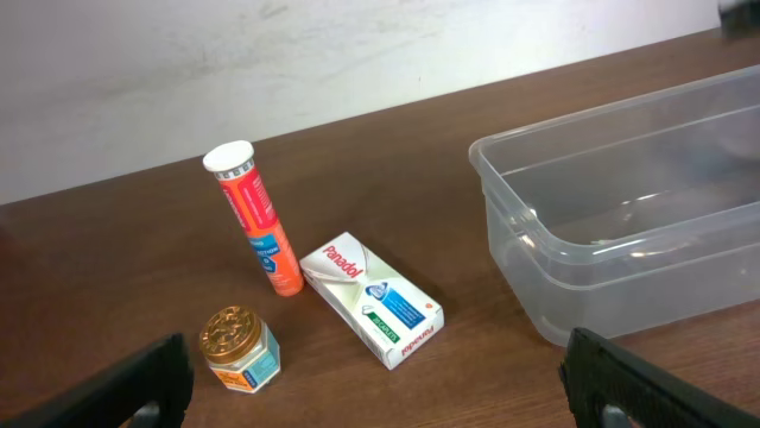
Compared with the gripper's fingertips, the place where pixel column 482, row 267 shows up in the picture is higher.
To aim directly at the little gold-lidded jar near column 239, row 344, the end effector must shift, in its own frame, down.
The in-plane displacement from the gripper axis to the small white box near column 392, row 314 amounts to 0.8 cm to the right and 10.7 cm down.
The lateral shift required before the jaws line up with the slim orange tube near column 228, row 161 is 10.1 cm to the left.
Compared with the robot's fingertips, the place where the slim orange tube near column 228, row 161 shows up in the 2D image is higher.
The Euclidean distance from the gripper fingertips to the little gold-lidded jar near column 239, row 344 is 17.9 cm.
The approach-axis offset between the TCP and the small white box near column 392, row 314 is 13.9 cm.
